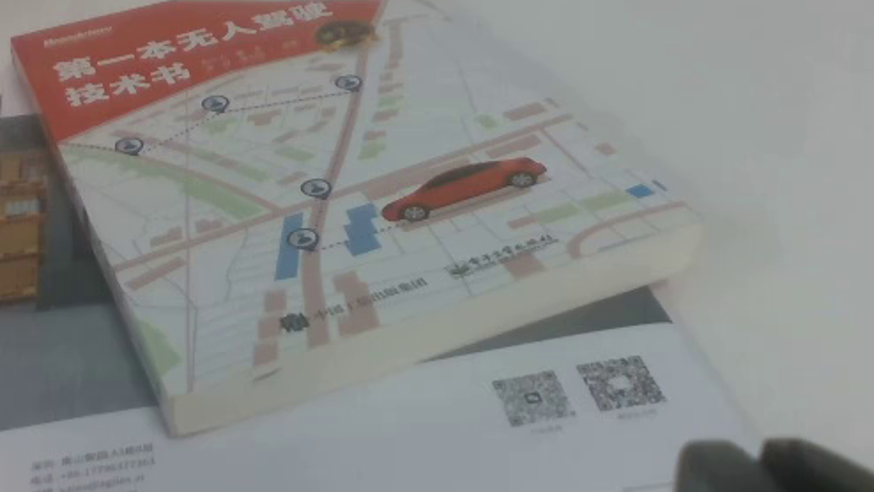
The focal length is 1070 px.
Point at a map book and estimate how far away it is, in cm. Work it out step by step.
Position in the image: (340, 186)
Edges: (93, 242), (549, 89)
Span in the image = √((549 − 93)² + (242 − 89)²) = 481 px
Physical span ≈ 18.0 cm
Distance = focal length × physical span ÷ span in the image = 1070 × 18.0 ÷ 481 = 40.0 cm
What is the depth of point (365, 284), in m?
0.324
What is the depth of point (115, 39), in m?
0.459
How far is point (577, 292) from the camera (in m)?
0.331
